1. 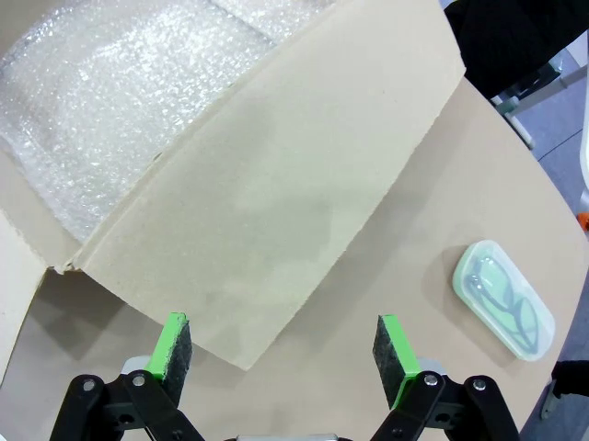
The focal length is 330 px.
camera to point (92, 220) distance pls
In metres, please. The depth is 0.212 metres.
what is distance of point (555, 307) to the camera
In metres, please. Around 0.308 metres.
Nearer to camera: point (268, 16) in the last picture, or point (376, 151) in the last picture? Point (376, 151) in the last picture is nearer.
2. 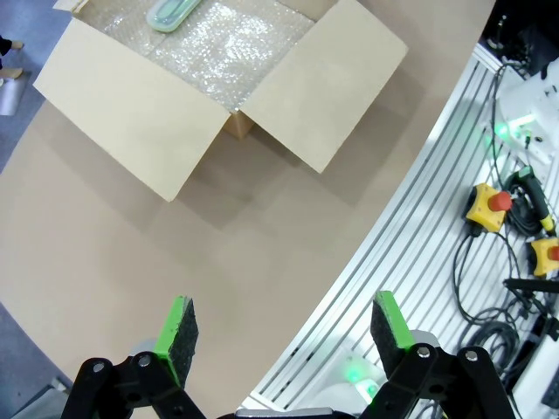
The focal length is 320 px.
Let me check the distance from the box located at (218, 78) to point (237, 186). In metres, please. Somewhere around 0.170 metres.
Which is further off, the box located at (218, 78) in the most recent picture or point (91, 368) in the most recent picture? Probably the box located at (218, 78) in the most recent picture.
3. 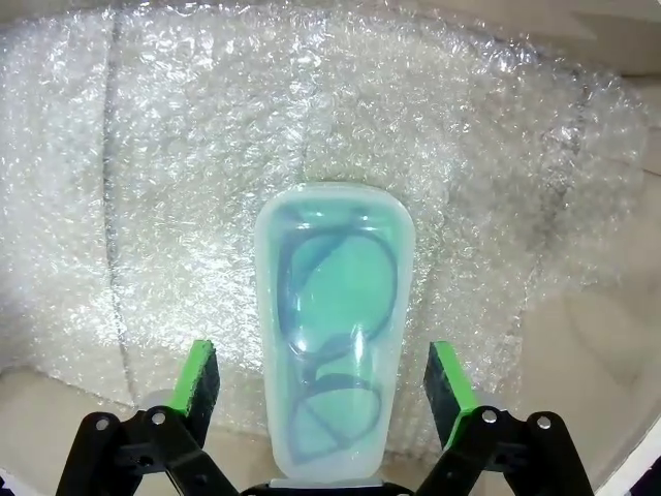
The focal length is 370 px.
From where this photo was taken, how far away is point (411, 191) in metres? Depth: 0.156 metres.
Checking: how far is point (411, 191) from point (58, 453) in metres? roughly 0.254 metres
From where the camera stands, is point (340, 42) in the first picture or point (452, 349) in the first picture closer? Point (340, 42) in the first picture, it seems.
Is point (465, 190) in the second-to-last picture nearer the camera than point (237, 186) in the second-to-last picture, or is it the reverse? Point (237, 186) in the second-to-last picture, it seems.
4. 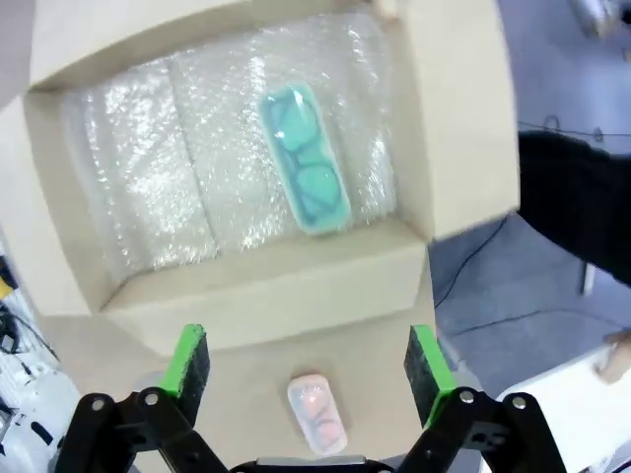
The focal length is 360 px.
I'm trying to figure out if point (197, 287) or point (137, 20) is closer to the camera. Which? Point (137, 20) is nearer.
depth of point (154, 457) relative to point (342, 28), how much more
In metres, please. Point (154, 457) is farther by 0.213 metres.
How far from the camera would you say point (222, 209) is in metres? 0.394 metres, roughly.
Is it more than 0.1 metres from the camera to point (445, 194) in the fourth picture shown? Yes
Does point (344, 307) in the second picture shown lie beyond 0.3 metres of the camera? Yes
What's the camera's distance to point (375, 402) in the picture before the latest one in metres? Somewhere near 0.169 metres.
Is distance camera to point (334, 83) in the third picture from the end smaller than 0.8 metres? Yes
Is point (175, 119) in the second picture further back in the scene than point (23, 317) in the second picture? No
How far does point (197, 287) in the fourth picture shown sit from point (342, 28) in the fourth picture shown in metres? Roughly 0.311 metres.
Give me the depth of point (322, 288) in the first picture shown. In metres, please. Maybe 0.252 metres.
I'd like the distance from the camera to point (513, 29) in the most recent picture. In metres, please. Its depth is about 1.039 metres.
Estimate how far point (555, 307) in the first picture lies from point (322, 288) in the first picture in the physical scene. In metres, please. That's roughly 0.306 metres.
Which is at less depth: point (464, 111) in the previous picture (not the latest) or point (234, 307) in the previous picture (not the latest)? Point (464, 111) in the previous picture (not the latest), by the look of it.
